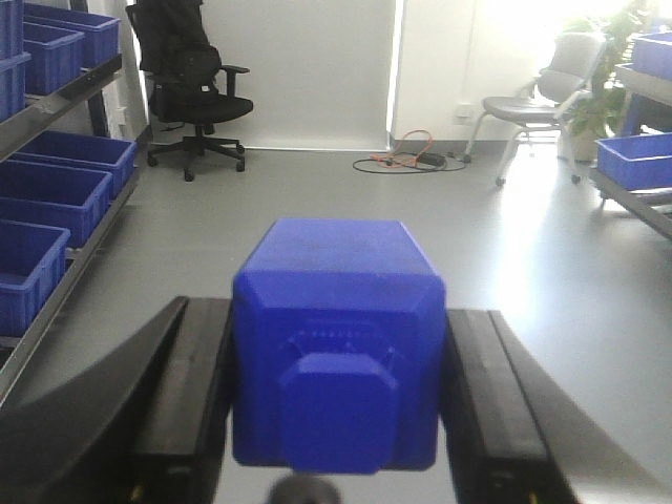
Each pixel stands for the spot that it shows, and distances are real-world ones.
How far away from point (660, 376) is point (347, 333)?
1914 millimetres

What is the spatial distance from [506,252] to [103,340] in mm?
1681

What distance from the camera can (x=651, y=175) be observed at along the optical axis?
240.1cm

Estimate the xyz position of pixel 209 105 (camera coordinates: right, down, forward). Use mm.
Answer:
(-681, -732, 3105)

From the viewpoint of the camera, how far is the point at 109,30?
2.25 metres

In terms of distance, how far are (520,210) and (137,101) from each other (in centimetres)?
245.8

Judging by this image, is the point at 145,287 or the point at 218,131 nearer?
the point at 145,287

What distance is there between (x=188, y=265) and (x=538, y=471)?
2.19 meters

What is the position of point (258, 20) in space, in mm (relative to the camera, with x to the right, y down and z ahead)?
(-404, -1295, 3251)

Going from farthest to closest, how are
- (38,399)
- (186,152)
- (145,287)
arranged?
(186,152) > (145,287) > (38,399)

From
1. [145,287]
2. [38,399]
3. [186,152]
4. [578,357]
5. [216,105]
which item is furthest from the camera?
[186,152]

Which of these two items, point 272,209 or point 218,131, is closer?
point 272,209

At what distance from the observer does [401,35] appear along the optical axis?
3.25 metres

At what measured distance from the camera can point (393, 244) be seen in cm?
11.6

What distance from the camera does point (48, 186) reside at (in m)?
2.01

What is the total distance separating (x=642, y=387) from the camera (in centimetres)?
158.0

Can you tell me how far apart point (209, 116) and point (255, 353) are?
10.137ft

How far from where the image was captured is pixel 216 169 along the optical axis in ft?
10.54

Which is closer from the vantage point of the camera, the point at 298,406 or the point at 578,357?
the point at 298,406

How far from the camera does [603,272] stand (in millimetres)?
2184

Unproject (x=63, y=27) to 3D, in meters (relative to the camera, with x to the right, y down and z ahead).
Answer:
(-1.017, -0.784, 2.047)

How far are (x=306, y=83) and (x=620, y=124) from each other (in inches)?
72.48

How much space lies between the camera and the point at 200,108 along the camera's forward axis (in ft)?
10.04
